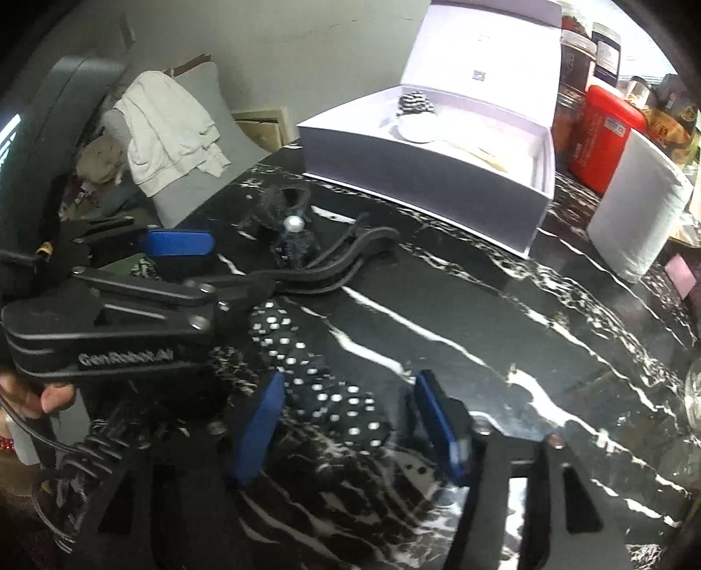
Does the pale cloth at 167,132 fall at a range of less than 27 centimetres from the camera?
No
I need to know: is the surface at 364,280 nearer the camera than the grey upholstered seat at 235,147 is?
Yes
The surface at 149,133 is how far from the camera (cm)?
50.4 centimetres
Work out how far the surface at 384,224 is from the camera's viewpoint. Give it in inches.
8.0 inches
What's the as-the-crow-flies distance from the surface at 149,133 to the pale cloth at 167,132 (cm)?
6.0 centimetres
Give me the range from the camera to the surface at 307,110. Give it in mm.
685 millimetres
